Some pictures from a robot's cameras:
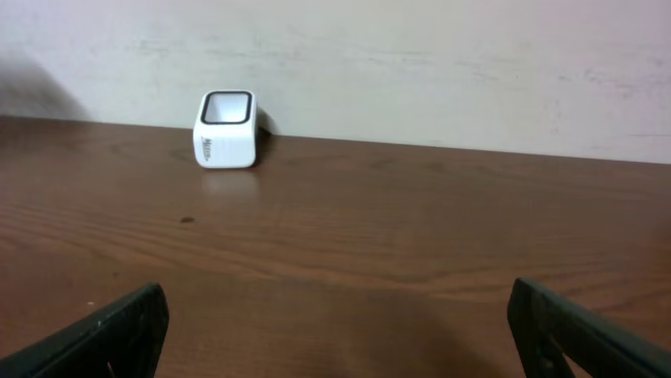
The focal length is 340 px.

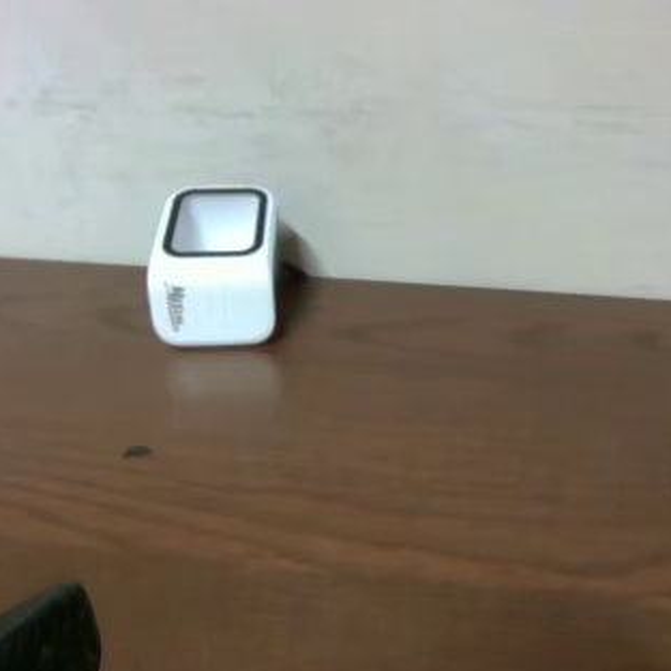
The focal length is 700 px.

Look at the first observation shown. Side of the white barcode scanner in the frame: left.
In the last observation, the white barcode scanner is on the left.
